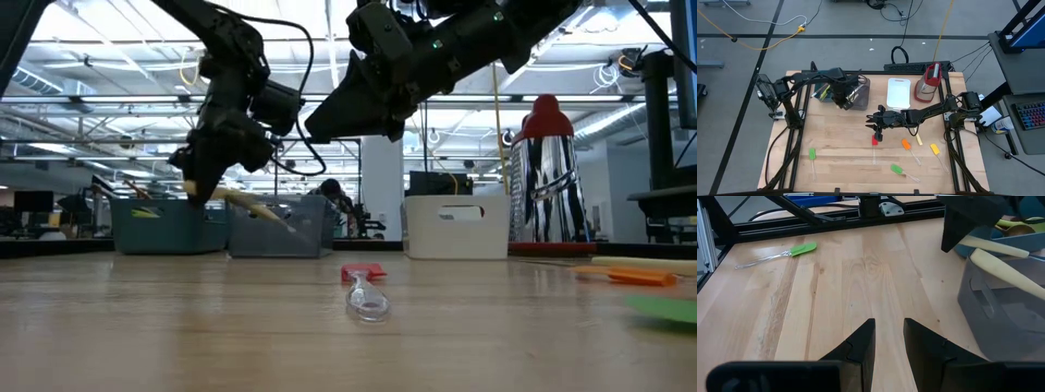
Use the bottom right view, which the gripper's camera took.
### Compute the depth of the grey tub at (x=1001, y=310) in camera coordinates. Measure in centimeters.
18.5 cm.

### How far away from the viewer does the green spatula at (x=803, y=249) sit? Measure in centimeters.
39.6 cm.

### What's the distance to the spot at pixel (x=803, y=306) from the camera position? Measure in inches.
11.5 in.

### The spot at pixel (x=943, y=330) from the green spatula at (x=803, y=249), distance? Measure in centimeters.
33.4 cm.

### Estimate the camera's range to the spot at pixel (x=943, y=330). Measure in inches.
9.7 in.

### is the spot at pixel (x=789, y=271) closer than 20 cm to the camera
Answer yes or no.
No.

